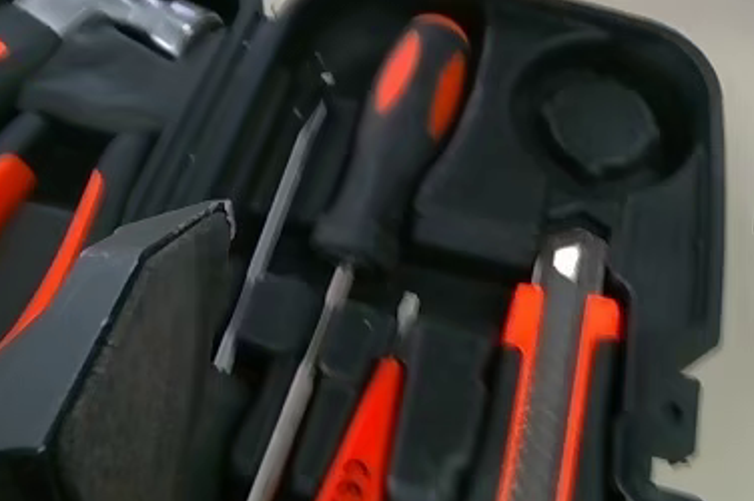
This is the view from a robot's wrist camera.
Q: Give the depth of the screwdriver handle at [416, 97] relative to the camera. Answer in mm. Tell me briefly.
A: The screwdriver handle at [416, 97] has a depth from the camera of 221 mm.
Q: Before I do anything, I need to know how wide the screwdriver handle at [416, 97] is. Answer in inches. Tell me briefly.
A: A grasp on the screwdriver handle at [416, 97] requires a jaw opening of about 0.9 in.
